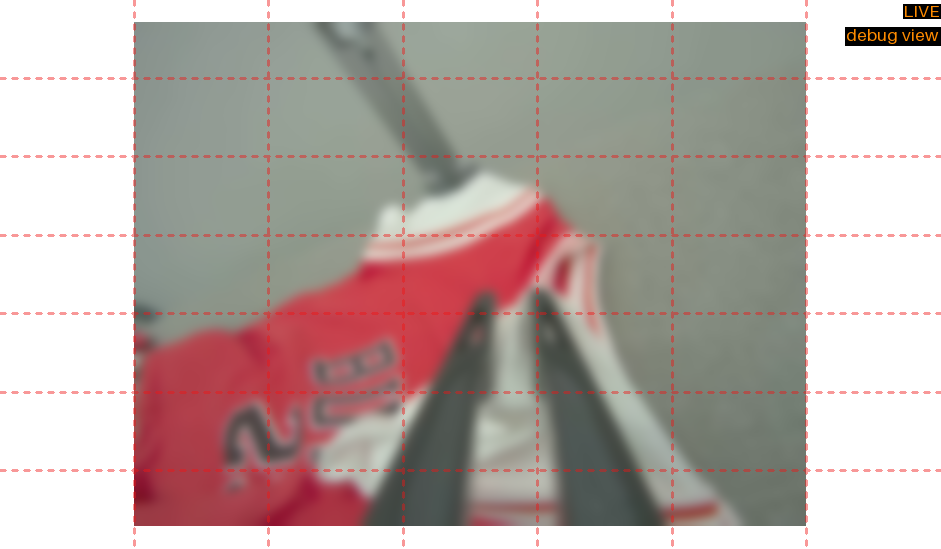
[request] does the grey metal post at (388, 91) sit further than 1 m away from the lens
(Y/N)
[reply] N
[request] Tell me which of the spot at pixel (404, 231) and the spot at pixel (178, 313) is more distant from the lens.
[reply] spot at pixel (178, 313)
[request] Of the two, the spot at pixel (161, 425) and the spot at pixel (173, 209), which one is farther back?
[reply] spot at pixel (173, 209)
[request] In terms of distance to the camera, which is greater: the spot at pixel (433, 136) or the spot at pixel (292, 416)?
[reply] spot at pixel (433, 136)
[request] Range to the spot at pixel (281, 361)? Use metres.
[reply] 0.278
